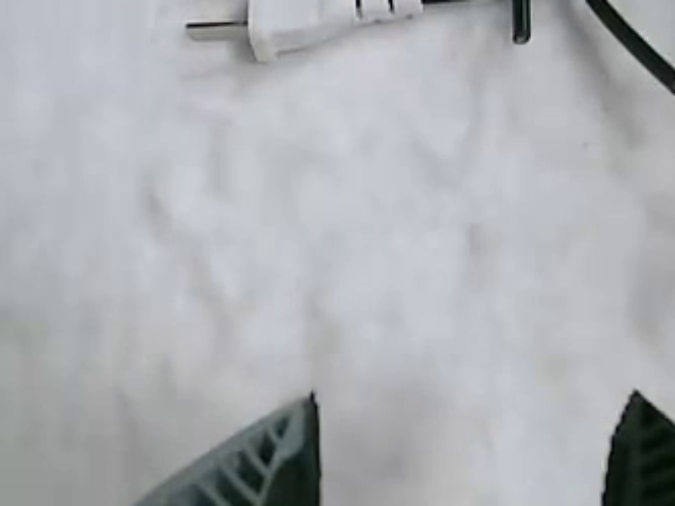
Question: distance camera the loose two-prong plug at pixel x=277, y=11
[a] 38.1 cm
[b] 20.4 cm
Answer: b

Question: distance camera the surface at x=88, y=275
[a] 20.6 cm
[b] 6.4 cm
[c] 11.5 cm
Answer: a

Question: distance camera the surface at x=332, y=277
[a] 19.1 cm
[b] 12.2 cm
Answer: a

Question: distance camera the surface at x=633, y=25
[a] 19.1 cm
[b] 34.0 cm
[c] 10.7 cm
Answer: a

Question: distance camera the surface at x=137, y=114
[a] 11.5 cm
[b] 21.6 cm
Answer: b

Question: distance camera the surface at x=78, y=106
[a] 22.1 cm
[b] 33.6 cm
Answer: a

